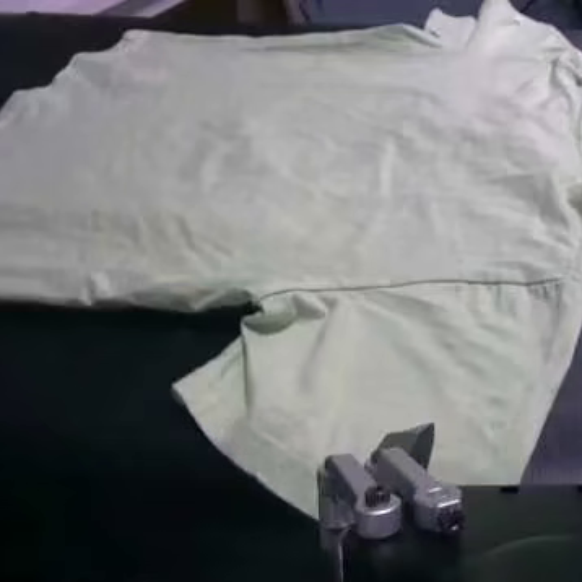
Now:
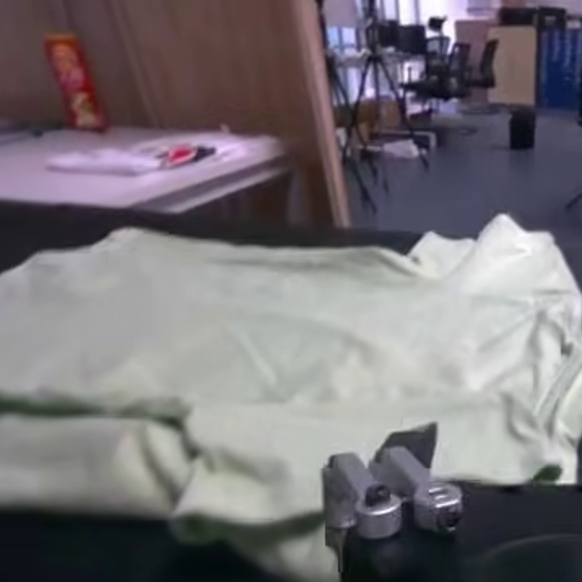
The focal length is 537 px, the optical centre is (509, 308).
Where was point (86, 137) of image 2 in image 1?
out of view
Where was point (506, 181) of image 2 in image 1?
out of view
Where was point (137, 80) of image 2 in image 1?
out of view
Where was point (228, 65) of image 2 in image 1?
out of view
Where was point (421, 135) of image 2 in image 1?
out of view
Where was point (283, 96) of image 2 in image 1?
out of view
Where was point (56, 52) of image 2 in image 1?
out of view
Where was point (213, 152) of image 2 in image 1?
out of view
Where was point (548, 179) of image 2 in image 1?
out of view
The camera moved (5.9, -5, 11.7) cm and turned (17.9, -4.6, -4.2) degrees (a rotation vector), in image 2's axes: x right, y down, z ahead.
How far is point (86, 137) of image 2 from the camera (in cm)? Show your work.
Same point in image 1: out of view, so can't triangulate
Estimated depth ≈ 118.9 cm
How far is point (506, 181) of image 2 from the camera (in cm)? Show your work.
Same point in image 1: out of view, so can't triangulate
Estimated depth ≈ 403.5 cm
